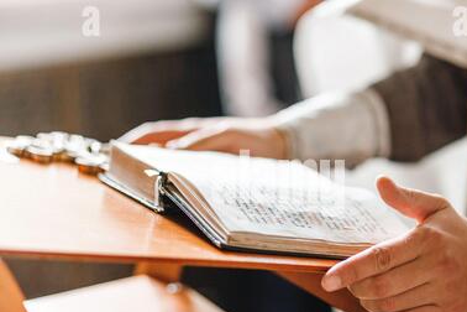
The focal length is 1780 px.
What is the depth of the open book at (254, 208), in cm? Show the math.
Opposite edges: (106, 184), (407, 219)
Real size ≈ 24.5 cm
Size in the image = √((407 - 106)² + (219 - 184)²) = 303 px
Depth = focal length × real size / size in the image = 1780 × 24.5 / 303 = 143.9 cm
